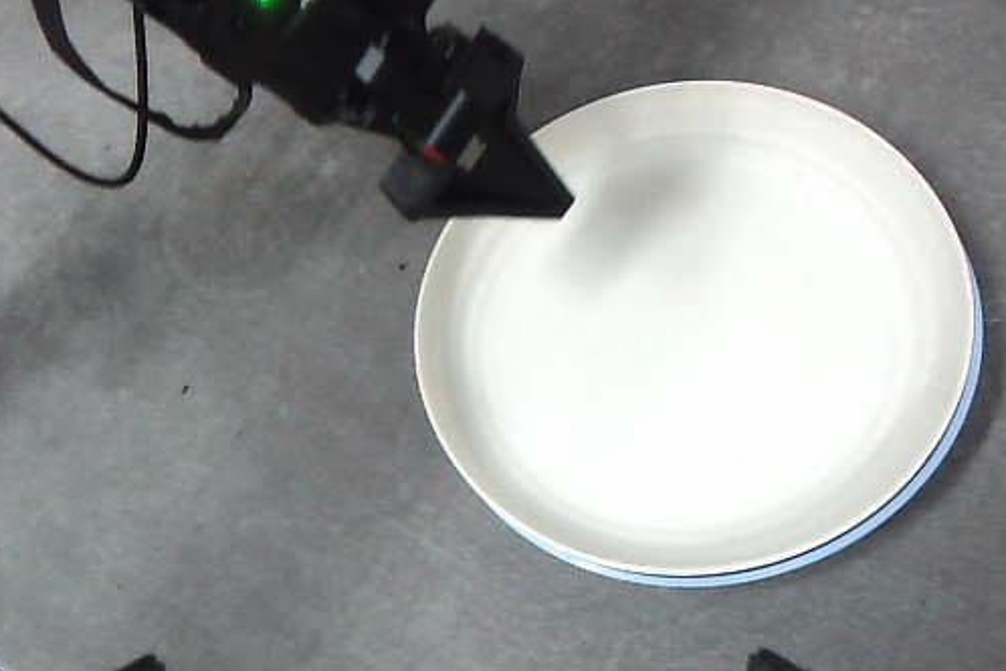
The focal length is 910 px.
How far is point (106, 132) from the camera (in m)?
0.53
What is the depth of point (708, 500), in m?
0.34
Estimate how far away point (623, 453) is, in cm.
36.3
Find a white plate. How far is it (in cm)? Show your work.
Pixel: (697, 376)
Opposite edges: (517, 530), (886, 144)
Size in the image = √((886 − 517)² + (530 − 144)²) = 534 px
Real size ≈ 20.4 cm
Distance = focal length × real size / size in the image = 910 × 20.4 / 534 = 34.8 cm
